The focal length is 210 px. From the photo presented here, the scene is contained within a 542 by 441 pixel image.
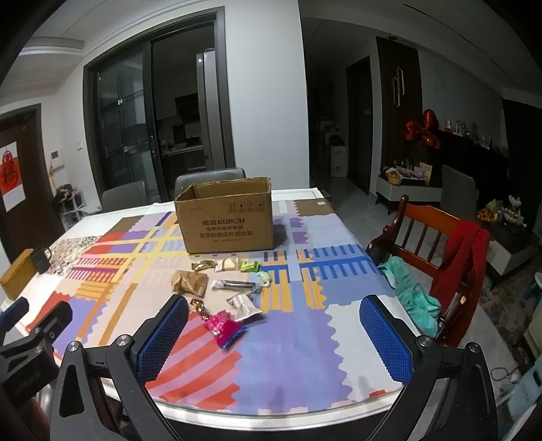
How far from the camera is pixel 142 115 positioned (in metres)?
1.400

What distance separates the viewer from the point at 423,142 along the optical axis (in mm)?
1925

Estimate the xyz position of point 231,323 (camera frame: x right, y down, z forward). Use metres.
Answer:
(-0.067, 0.143, 0.308)

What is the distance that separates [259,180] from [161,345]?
21.25 inches

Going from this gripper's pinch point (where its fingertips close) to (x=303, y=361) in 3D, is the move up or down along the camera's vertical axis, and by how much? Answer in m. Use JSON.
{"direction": "down", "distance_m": 0.152}

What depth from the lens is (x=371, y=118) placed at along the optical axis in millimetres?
2319

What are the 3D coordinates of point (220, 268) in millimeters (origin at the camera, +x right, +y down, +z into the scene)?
(-123, 80, 465)

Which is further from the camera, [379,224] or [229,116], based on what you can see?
[379,224]

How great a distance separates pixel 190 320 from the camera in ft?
1.115

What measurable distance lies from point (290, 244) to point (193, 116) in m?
3.788

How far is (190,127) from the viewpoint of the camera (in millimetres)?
3353

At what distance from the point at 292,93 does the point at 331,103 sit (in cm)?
284.5

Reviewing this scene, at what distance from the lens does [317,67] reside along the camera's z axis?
313.3 centimetres

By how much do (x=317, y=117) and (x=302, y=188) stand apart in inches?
113.08

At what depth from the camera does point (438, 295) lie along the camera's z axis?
0.487 metres

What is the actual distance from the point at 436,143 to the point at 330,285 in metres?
2.606

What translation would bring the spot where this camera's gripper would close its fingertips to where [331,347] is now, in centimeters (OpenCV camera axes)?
(8.8, 14.0, 15.1)

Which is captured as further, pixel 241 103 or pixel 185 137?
pixel 185 137

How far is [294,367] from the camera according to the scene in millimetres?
257

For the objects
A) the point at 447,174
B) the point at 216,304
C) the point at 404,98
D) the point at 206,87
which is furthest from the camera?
the point at 404,98

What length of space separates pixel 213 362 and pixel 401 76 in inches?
117.48

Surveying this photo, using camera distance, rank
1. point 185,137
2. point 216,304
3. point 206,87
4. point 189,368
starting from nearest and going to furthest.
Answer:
point 189,368, point 216,304, point 206,87, point 185,137

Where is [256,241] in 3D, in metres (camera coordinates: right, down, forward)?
(-0.042, 0.019, 0.507)

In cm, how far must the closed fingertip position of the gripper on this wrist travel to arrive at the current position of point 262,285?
29.8

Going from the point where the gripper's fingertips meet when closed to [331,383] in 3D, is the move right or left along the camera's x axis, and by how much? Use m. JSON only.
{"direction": "right", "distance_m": 0.079}

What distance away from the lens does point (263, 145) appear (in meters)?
1.521
